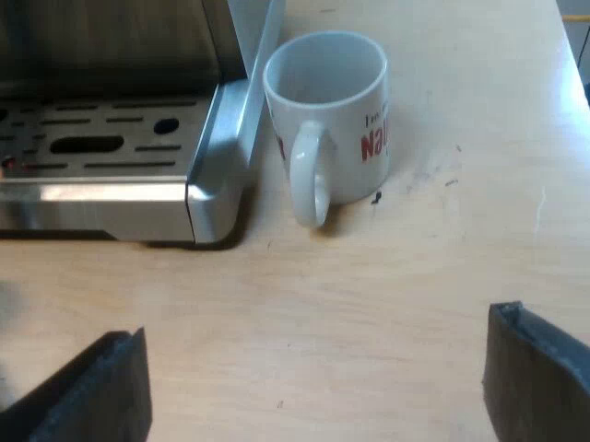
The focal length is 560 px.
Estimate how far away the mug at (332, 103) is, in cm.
39.4
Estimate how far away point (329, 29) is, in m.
0.564
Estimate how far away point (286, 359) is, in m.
0.346
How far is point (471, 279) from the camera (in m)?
0.364
